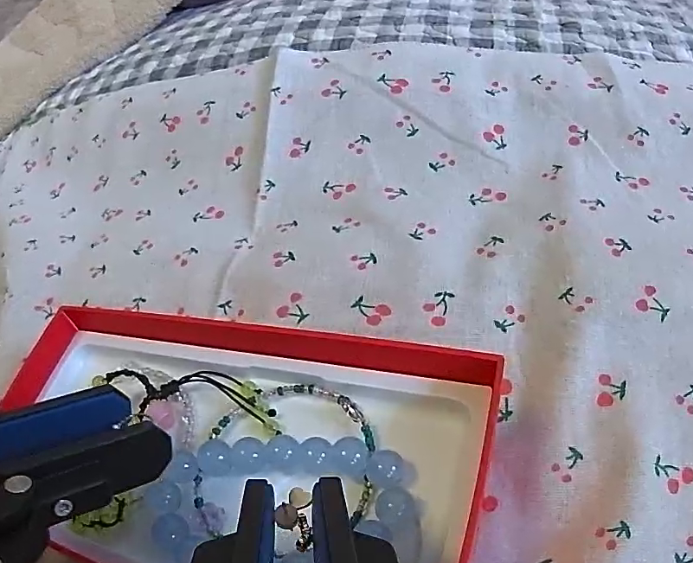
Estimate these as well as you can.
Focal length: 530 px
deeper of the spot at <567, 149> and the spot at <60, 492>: spot at <567, 149>
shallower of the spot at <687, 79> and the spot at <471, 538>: spot at <471, 538>
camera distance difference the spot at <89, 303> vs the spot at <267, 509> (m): 0.172
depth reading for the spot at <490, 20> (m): 0.341
